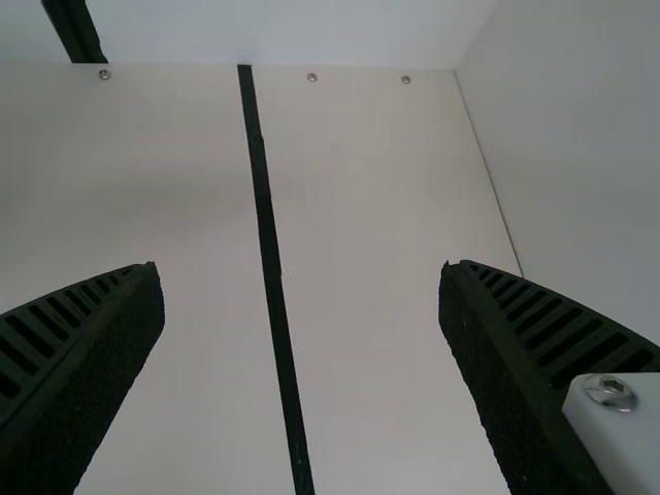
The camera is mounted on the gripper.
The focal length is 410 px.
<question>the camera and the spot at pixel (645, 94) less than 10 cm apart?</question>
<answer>No.</answer>
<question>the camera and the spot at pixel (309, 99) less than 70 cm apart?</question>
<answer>Yes.</answer>
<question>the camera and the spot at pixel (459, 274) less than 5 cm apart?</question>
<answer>No.</answer>
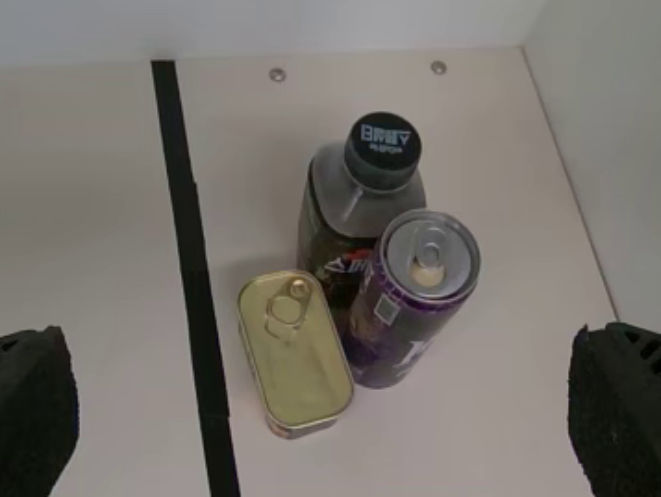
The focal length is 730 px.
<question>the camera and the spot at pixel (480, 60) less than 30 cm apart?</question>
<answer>No.</answer>
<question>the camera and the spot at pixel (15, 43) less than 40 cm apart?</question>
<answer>No.</answer>
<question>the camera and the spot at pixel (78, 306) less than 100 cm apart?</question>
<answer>Yes.</answer>
